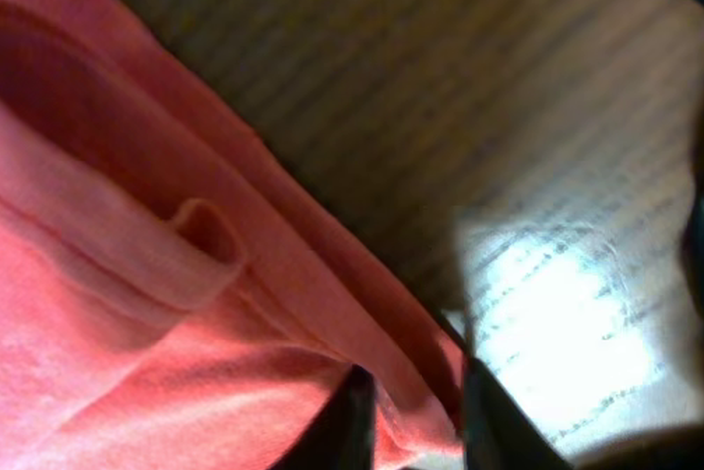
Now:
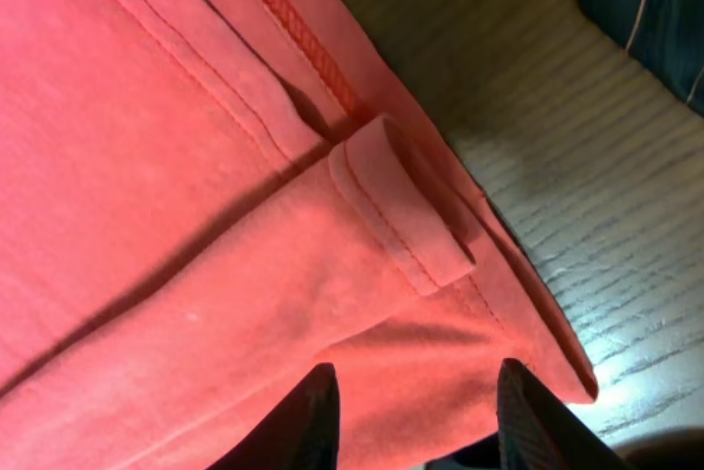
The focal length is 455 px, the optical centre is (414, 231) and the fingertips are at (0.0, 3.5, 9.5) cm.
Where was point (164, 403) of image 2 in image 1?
out of view
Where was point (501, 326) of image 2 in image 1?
[325, 346]
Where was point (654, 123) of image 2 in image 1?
out of view
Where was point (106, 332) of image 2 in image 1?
out of view
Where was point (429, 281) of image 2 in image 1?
[159, 308]
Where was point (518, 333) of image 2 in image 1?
[351, 355]
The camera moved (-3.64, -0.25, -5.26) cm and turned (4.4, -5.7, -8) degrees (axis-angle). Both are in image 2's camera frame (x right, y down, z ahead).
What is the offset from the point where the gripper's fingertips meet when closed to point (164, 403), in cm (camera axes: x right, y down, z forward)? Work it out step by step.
Same point in image 1: out of view, so can't triangulate
Estimated depth ≈ 16.9 cm
Right of the camera ≈ -9.4 cm
Down from the camera ≈ 6.5 cm
From the fingertips = (right, down, depth) − fingertips = (-9.4, 6.5, 16.9) − (0.0, 3.5, 9.5) = (-9.4, 3.0, 7.4) cm
Is that point where the fingertips would close? no
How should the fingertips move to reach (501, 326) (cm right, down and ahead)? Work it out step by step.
Same point in image 1: (325, 346)
Lens distortion: small
With the camera's turn undone = (325, 346) rotated by (-4.4, 5.7, 8) degrees = (352, 371)
Disparity in x = 352 − 501 = -149 px
Pixels from centre = 352 − 414 = -62 px
Depth = (focal length × move right − pixels from centre × move ahead) / disparity = (455 × (-3.64) − (-62) × (-5.26)) / (-149) = (-1656.2 − 326.12) / (-149) = -1982.32 / (-149) = 13.3 cm
Right of the camera = (x − centre x) × depth / focal length = (501 − 414) × 13.3 / 455 = 2.5 cm
Down from the camera = (y − centre y) × depth / focal length = (326 − 231) × 13.3 / 455 = 2.8 cm
From the fingertips = (right, down, depth) − fingertips = (2.5, 2.8, 13.3) − (0.0, 3.5, 9.5) = (2.5, -0.7, 3.8) cm
Is that point where the fingertips would close? no
